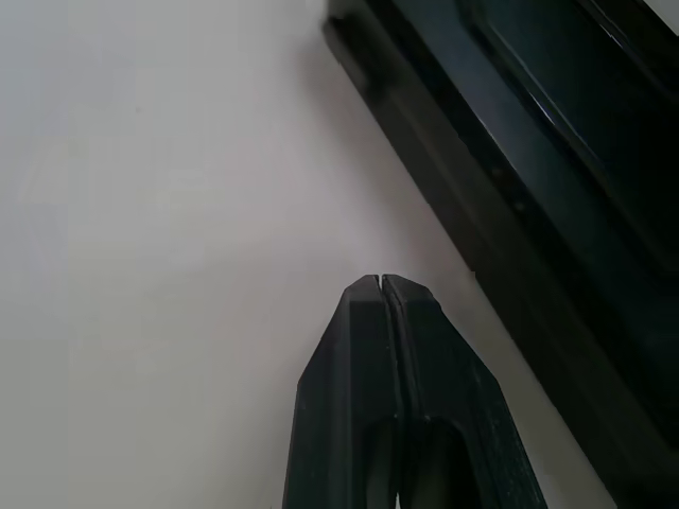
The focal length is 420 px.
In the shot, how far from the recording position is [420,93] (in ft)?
0.307

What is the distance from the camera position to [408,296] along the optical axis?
2.99 inches

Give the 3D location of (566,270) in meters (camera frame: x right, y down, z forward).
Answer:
(0.042, 0.003, 0.077)

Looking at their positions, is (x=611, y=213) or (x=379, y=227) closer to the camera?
(x=611, y=213)

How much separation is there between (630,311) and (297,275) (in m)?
0.069

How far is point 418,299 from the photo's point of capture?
7.5 centimetres

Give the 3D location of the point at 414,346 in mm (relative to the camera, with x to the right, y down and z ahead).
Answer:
(12, 14, 66)

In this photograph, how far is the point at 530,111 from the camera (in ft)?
0.286

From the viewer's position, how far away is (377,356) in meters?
0.065

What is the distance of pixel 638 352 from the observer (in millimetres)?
70

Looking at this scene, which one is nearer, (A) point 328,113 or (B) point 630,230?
(B) point 630,230

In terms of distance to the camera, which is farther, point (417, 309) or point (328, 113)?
point (328, 113)

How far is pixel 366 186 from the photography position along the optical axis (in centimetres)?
11.4

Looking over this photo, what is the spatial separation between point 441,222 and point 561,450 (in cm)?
6.1

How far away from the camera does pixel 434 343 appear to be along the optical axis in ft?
0.219

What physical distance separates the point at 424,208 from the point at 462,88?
1.37 inches

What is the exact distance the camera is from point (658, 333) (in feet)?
0.229

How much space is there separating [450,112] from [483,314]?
0.049 metres

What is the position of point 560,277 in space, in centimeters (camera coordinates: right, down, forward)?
(4.1, 0.4, 7.7)

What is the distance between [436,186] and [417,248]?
1.7cm
